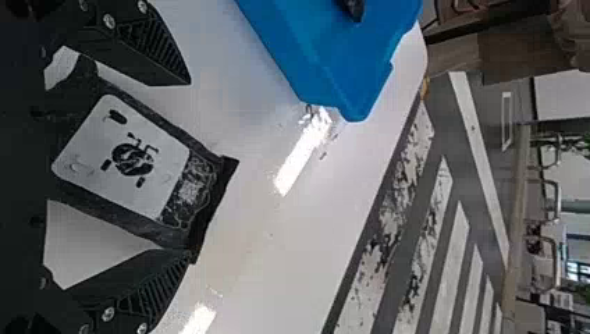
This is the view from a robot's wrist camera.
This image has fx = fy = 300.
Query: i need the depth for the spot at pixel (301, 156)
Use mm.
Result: 348 mm
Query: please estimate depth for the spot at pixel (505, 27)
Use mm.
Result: 1147 mm
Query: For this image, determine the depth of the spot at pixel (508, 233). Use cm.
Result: 580.5 cm
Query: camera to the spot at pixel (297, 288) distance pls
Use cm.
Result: 34.2 cm
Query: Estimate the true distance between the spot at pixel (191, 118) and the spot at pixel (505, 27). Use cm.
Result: 135.0 cm
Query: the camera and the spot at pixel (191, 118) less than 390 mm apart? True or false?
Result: true
